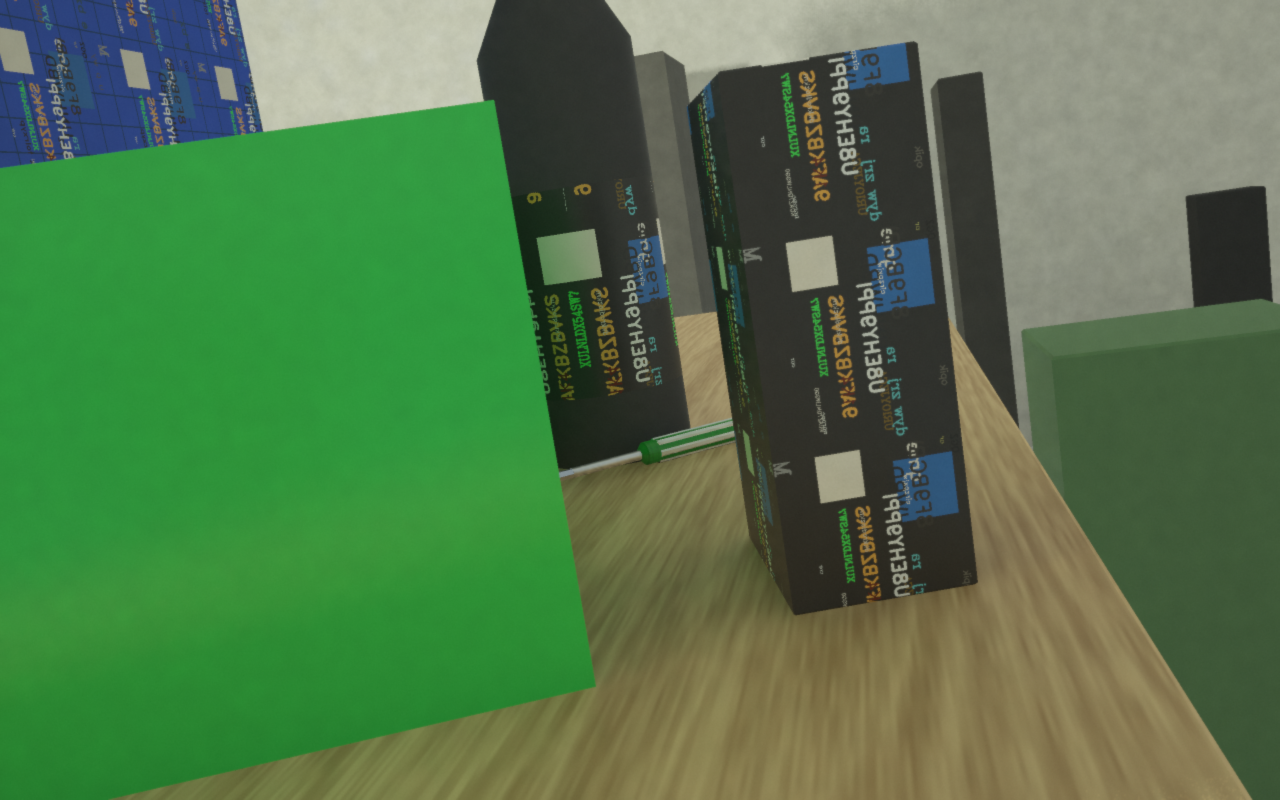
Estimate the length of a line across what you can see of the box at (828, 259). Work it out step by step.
Real size ≈ 17.0 cm
Endpoints: (799, 59), (878, 600)
Size in the image = √((878 - 799)² + (600 - 59)²) = 547 px
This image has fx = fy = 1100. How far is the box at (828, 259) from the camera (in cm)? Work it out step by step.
Distance from the camera = focal length · real size / size in the image = 1100 · 17.0 / 547 = 34.2 cm
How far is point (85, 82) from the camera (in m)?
1.16
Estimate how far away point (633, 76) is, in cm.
60.7
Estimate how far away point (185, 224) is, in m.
0.29
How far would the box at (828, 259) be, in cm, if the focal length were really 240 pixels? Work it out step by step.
Distance from the camera = focal length · real size / size in the image = 240 · 17.0 / 547 = 7.5 cm
